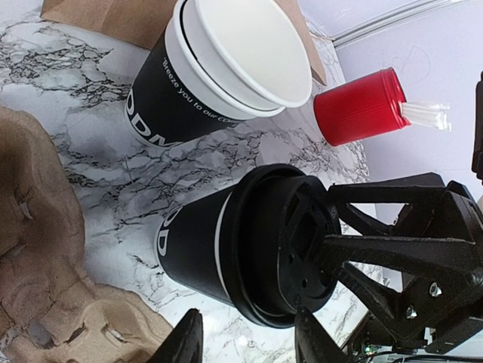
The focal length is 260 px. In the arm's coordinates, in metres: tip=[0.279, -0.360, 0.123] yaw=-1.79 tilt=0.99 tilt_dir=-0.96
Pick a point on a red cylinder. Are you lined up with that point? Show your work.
Red cylinder: pixel (359, 110)
Going straight down, the gripper lands at: (138, 283)
Error right in the image ≈ 0.298 m
Error up in the image ≈ 0.236 m
Image right, in the arm's axes = (cos(yaw), sin(yaw)) = (cos(-1.79), sin(-1.79)) = (-0.217, -0.976)
Image up, in the arm's axes = (-sin(yaw), cos(yaw)) = (0.976, -0.217)
Move = error right × image right + error up × image up = 0.298 × (-0.217, -0.976) + 0.236 × (0.976, -0.217) = (0.166, -0.342) m
Goal = tip + move = (0.279, -0.360) + (0.166, -0.342) = (0.445, -0.702) m
Distance to move = √(0.166² + (-0.342)²) = 0.380 m
Lined up (within 0.02 m)? 0.380 ≥ 0.02, so no
